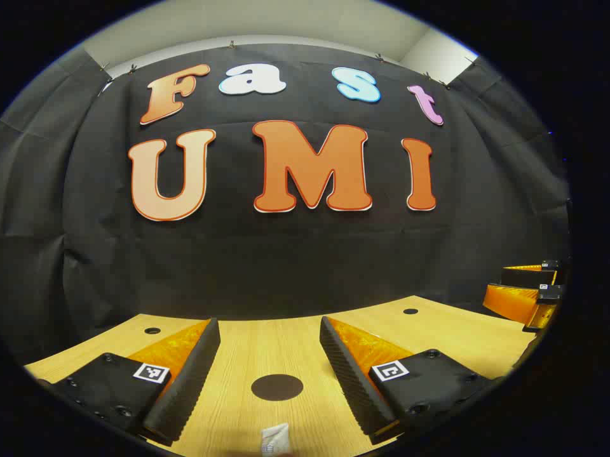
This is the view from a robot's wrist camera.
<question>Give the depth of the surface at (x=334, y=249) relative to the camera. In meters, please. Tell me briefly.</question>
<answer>Somewhere near 0.641 m.</answer>
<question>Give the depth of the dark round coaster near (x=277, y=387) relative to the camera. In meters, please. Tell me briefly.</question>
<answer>Somewhere near 0.252 m.</answer>
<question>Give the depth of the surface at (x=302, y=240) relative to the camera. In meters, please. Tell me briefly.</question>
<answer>Somewhere near 0.614 m.</answer>
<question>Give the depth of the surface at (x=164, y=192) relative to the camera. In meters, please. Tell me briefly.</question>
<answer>Somewhere near 0.499 m.</answer>
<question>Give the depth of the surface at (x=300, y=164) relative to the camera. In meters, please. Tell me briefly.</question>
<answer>Somewhere near 0.584 m.</answer>
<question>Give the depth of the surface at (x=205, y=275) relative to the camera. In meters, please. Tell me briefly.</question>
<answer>Somewhere near 0.550 m.</answer>
